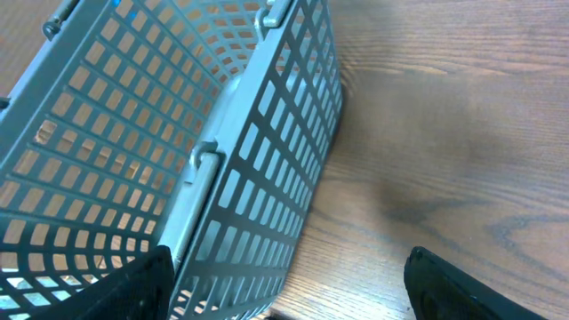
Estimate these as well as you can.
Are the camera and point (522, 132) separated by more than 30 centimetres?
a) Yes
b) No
a)
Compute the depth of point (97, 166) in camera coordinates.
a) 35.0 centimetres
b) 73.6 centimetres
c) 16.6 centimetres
a)
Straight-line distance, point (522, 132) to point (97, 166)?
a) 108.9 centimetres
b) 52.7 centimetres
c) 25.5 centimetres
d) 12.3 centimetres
b)
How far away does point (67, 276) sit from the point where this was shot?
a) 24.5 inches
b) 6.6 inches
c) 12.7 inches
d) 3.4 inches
c)
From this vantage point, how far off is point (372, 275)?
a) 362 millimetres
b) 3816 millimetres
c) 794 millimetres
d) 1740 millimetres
a)
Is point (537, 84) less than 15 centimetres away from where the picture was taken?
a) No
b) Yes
a)
